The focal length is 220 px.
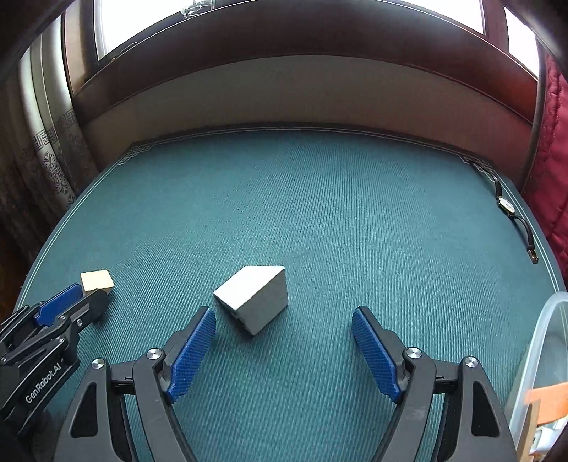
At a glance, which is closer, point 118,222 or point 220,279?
point 220,279

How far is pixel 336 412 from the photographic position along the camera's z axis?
89 mm

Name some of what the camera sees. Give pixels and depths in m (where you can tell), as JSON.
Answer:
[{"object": "white wedge", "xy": [254, 296], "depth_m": 0.093}, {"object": "bowl", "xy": [539, 359]}]

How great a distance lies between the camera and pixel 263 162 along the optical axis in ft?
0.782

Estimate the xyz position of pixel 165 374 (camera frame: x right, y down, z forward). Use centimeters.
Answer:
(-4.4, 4.5, 6.2)

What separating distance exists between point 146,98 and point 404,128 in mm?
493

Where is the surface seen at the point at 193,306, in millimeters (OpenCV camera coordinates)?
(-62, 38, 135)

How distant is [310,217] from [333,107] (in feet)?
0.773

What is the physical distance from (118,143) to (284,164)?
47.7 centimetres

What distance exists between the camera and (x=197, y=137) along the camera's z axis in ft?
1.044

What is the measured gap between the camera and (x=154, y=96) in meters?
0.295

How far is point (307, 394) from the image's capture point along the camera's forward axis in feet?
0.319

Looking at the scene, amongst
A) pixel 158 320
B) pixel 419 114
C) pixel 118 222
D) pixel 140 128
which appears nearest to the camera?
pixel 158 320

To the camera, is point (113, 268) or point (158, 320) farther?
point (113, 268)

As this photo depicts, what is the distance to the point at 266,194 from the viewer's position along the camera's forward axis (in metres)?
0.200

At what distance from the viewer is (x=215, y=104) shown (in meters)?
0.310

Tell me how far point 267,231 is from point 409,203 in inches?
5.32

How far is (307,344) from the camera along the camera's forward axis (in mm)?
115
